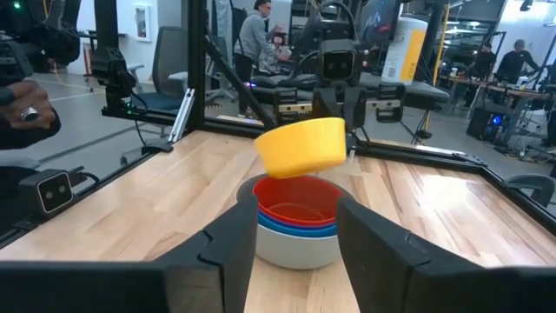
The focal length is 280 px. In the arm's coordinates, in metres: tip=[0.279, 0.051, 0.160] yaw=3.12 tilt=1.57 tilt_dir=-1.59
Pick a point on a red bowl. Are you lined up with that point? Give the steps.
Red bowl: pixel (295, 199)
Going straight down, the gripper lands: below the picture
Error right in the picture ≈ 0.031 m
Error up in the picture ≈ 0.253 m
Picture right, in the arm's axes = (cos(yaw), sin(yaw)) = (cos(3.12), sin(3.12)) = (-1.000, 0.022)
Picture up, in the arm's axes = (-sin(yaw), cos(yaw)) = (-0.022, -1.000)
Move = error right × picture right + error up × picture up = 0.031 × (-1.000, 0.022) + 0.253 × (-0.022, -1.000) = (-0.037, -0.252) m
New position = tip + move = (0.279, 0.051) + (-0.037, -0.252) = (0.242, -0.201) m
Distance to move = √((-0.037)² + (-0.252)²) = 0.255 m
Lined up (within 0.02 m)? 0.255 ≥ 0.02, so no
